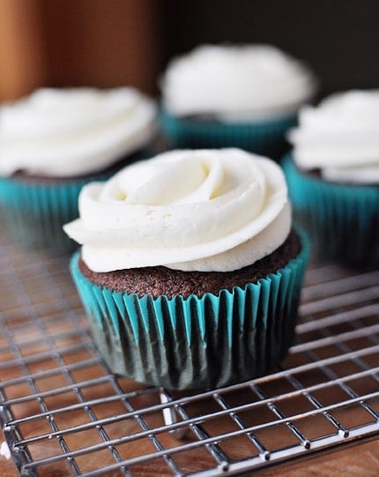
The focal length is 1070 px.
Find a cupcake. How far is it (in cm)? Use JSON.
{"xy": [189, 268], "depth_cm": 30.3}
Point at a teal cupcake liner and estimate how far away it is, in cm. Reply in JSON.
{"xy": [196, 329], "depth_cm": 30.7}
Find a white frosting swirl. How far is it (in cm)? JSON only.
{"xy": [184, 212], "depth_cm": 30.4}
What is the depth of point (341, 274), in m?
0.39
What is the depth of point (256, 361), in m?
0.32
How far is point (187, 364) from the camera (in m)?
0.31
